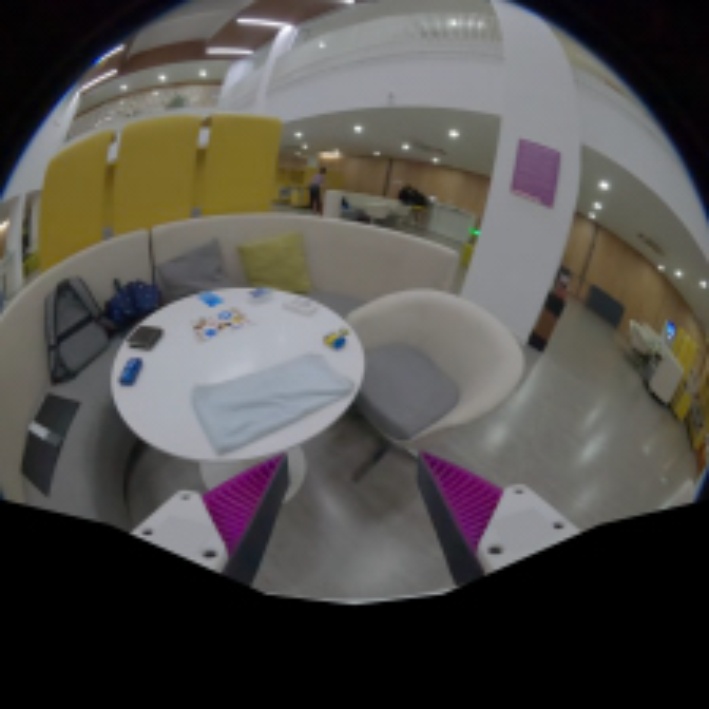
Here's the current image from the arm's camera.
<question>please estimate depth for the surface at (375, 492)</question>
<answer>That's 119.2 cm.</answer>
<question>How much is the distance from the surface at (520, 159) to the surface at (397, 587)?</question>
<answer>That's roughly 387.2 cm.</answer>
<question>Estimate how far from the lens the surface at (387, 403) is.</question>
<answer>Somewhere near 100.0 cm.</answer>
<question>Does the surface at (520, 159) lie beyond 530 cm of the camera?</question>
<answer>no</answer>
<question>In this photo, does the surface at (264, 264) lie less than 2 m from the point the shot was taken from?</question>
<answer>yes</answer>
